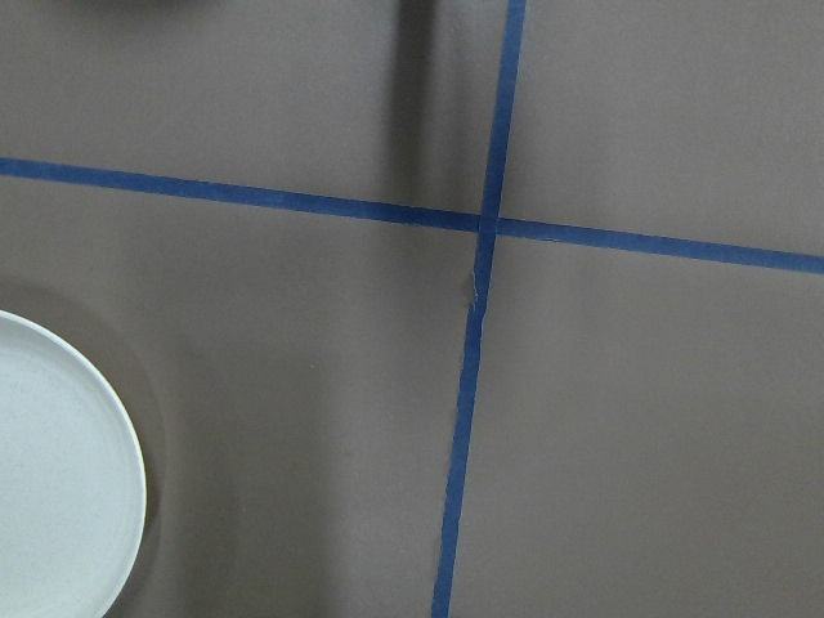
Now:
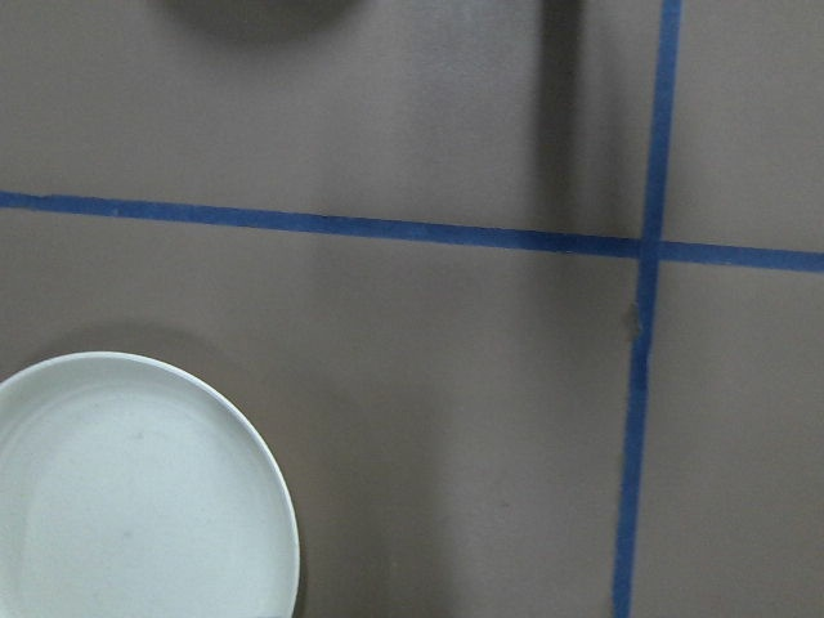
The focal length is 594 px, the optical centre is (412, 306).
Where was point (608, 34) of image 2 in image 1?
[458, 23]
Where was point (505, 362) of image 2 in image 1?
[354, 324]
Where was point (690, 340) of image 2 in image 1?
[521, 309]
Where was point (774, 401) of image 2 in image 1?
[591, 365]
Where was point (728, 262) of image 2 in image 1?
[556, 239]
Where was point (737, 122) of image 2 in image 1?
[569, 114]
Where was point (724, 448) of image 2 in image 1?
[546, 406]
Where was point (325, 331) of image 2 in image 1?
[184, 289]
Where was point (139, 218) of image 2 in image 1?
[0, 171]
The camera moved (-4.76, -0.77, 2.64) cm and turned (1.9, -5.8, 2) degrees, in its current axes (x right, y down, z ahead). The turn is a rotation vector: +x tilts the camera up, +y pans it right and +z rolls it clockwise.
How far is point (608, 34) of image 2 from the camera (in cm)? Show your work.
Same point in image 1: (458, 23)
Lens distortion: small
Without the rotation = (458, 23) rotated by (-1.9, 5.8, -2) degrees = (508, 41)
Parallax in x = 508 − 608 = -100 px
Pixels from centre = 508 − 412 = 96 px
Depth = (focal length × move right − pixels from centre × move ahead) ÷ parallax = (594 × (-4.76) − 96 × 2.64) ÷ (-100) = (-2827.44 − 253.44) ÷ (-100) = -3080.88 ÷ (-100) = 30.8 cm
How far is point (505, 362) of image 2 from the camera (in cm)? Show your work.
Same point in image 1: (354, 324)
Lens distortion: small
Without the rotation = (354, 324) rotated by (-1.9, 5.8, -2) degrees = (415, 345)
Parallax in x = 415 − 505 = -90 px
Pixels from centre = 415 − 412 = 3 px
Depth = (focal length × move right − pixels from centre × move ahead) ÷ parallax = (594 × (-4.76) − 3 × 2.64) ÷ (-90) = (-2827.44 − 7.92) ÷ (-90) = -2835.36 ÷ (-90) = 31.5 cm
